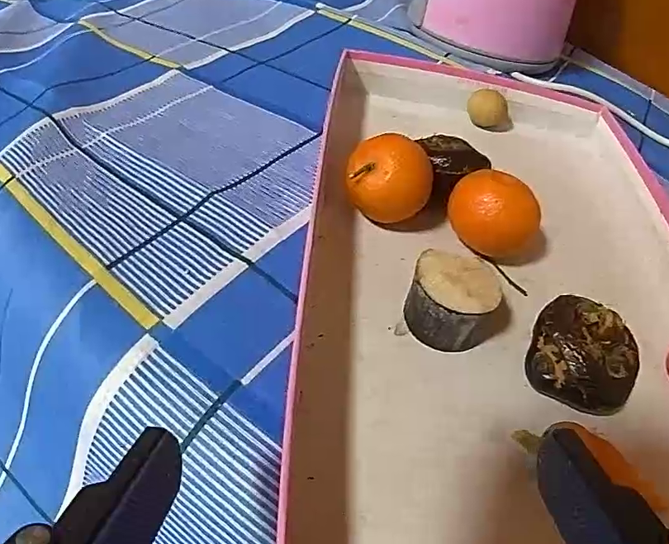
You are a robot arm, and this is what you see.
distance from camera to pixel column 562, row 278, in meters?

about 0.219 m

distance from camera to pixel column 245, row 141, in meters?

about 0.269 m

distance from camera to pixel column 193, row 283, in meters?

about 0.195 m

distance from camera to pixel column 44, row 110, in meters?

about 0.270 m

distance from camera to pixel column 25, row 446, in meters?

about 0.178 m

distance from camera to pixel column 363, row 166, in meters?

about 0.209 m

